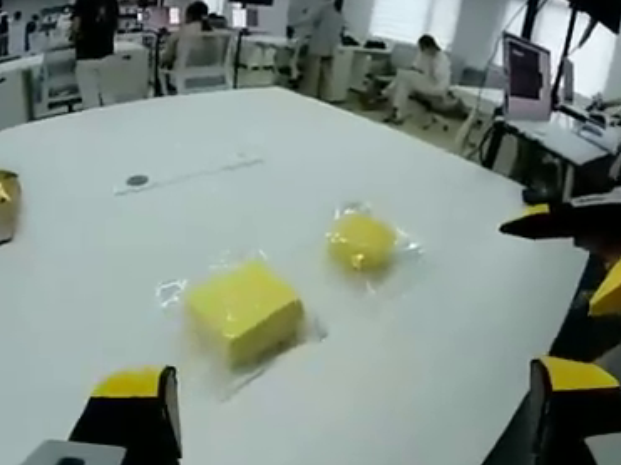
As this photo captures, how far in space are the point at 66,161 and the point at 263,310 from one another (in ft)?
1.938

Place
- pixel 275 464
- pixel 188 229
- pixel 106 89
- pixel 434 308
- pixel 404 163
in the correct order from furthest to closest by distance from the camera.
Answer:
pixel 106 89 > pixel 404 163 > pixel 188 229 > pixel 434 308 > pixel 275 464

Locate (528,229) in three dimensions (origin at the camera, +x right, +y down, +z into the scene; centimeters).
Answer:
(18.2, 0.1, 25.9)

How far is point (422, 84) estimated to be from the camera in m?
3.670

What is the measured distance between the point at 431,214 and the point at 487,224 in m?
0.103

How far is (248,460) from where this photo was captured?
221 millimetres

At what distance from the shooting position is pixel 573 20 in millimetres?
1182

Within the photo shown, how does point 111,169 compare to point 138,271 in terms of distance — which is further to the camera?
point 111,169

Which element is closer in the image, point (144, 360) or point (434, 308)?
point (144, 360)

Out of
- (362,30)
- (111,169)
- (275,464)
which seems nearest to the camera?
(275,464)

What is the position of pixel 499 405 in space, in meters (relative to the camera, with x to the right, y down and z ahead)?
(0.166, 0.164, 0.264)

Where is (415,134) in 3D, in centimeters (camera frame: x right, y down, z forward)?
(111.6, -104.4, 357.1)

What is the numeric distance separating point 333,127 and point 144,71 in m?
2.701

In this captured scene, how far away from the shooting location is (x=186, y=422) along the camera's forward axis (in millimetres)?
241

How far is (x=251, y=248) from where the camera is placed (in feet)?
1.442

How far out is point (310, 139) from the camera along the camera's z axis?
31.63 inches

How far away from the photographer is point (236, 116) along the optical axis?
2.982ft

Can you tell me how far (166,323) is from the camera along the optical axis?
0.323 meters

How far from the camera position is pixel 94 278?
0.355 meters

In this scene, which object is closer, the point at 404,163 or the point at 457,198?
the point at 457,198

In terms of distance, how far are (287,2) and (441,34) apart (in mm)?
3293

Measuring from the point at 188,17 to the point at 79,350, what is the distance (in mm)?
3094

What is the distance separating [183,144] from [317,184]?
32.0 centimetres
